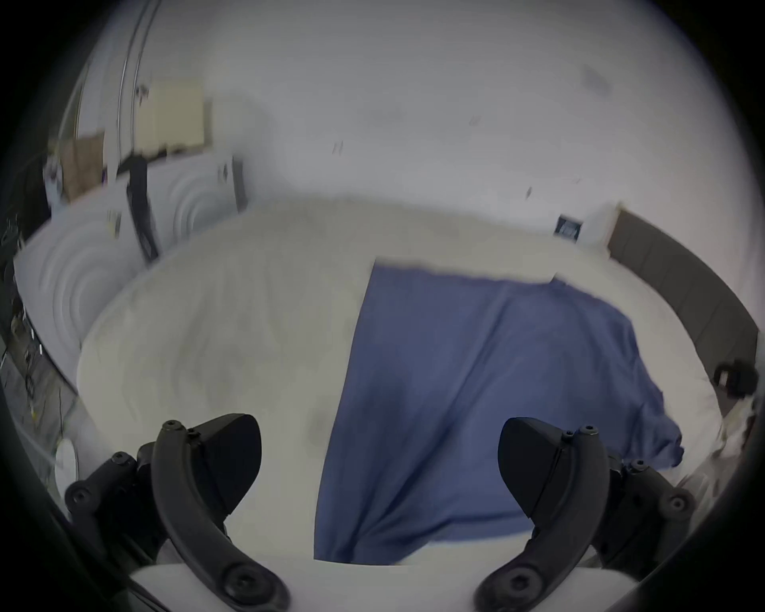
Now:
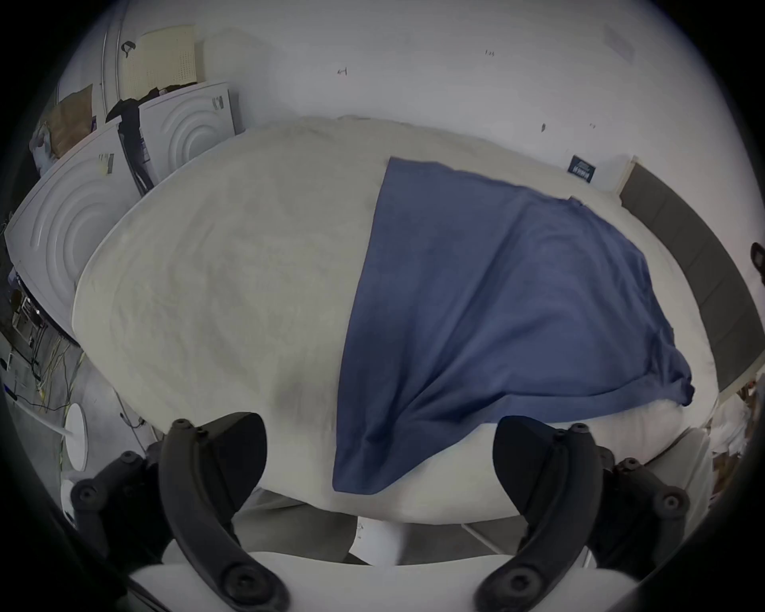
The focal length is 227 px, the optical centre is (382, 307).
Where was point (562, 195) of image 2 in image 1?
[545, 276]
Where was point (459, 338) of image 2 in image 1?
[417, 475]
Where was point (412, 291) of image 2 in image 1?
[379, 432]
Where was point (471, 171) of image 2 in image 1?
[453, 269]
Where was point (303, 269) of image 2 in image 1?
[286, 406]
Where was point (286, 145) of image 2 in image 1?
[279, 239]
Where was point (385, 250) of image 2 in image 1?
[358, 388]
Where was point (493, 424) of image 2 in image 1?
[442, 541]
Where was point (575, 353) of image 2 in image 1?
hidden
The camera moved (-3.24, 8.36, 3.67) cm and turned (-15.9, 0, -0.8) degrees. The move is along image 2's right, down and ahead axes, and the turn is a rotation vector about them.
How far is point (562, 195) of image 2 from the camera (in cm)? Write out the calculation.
Match in image 1: (545, 276)
Lens distortion: too large to triangulate
Depth by eye ≈ 46.1 cm
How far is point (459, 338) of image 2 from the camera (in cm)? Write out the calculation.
Match in image 1: (417, 475)
Lens distortion: too large to triangulate
Depth by eye ≈ 18.5 cm
